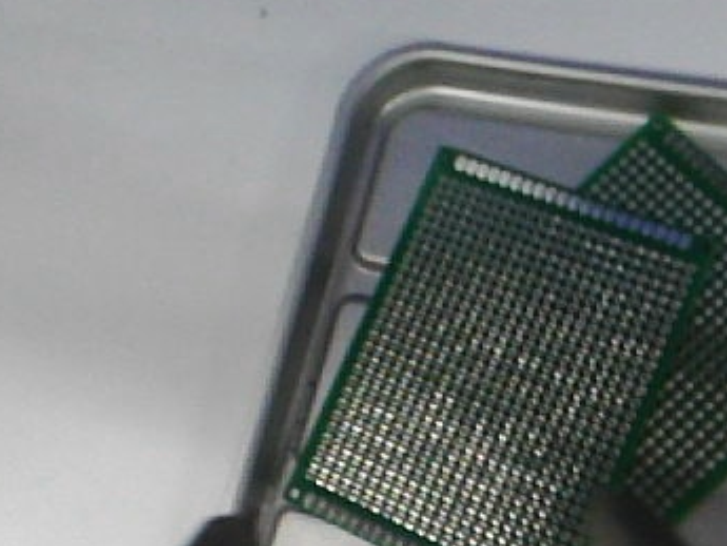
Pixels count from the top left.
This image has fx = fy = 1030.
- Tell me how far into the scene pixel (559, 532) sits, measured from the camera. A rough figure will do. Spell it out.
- nineteen centimetres
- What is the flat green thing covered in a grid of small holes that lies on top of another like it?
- It is a perforated prototyping circuit board.
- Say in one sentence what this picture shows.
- It shows two green perforated boards lying in a metal tray on a light surface.
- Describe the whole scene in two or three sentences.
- A shiny metal tray with rounded corners sits on a plain, pale surface. Two green perforated circuit boards lie in it, one overlapping the other. Dark, blurry shapes, probably the gripper's fingertips, show at the bottom edge.
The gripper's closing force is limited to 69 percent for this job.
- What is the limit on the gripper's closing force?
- 69 percent
